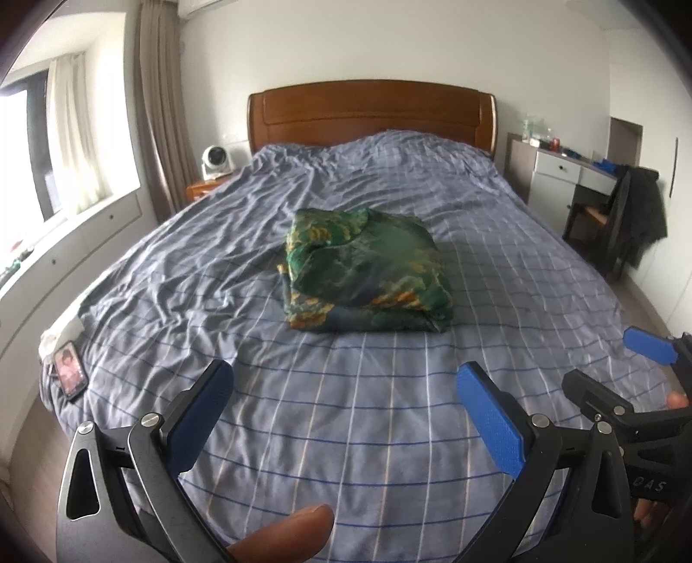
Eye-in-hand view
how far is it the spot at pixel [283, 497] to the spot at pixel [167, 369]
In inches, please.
about 9.9 in
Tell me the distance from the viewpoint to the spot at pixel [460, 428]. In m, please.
about 0.254 m
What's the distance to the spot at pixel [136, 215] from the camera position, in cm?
about 150.3 cm
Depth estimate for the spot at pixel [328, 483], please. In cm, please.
about 22.4 cm
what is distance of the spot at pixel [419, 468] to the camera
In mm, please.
about 227 mm
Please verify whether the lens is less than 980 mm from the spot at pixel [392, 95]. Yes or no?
no
